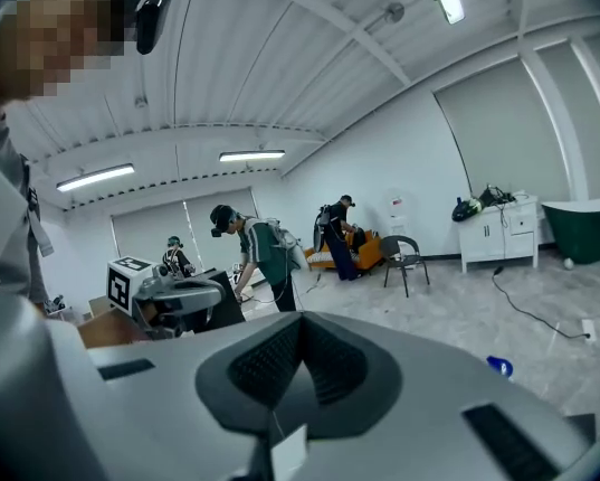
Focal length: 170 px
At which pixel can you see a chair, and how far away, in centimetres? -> (402, 260), 193 centimetres
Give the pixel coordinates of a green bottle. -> No green bottle visible.
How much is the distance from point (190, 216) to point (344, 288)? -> 363 centimetres.
